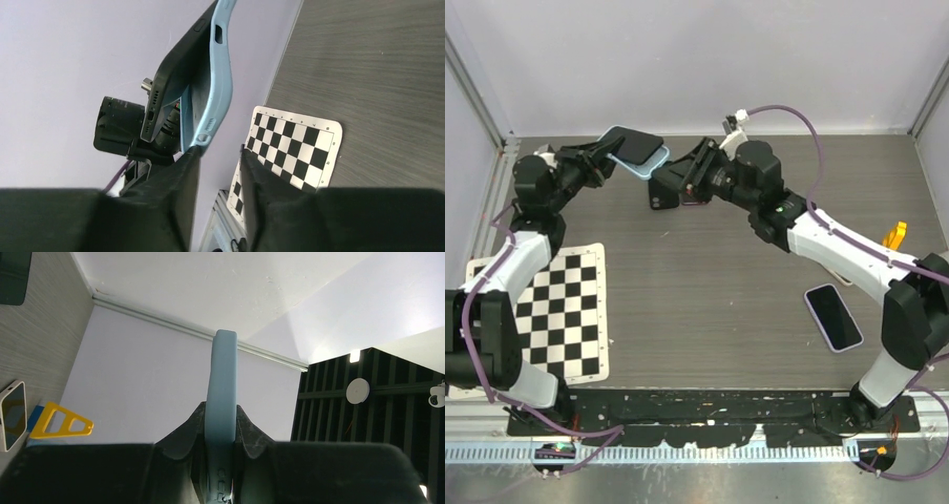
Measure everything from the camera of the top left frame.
The case at [216, 79] is located 5.0cm from the end effector's fingertips.
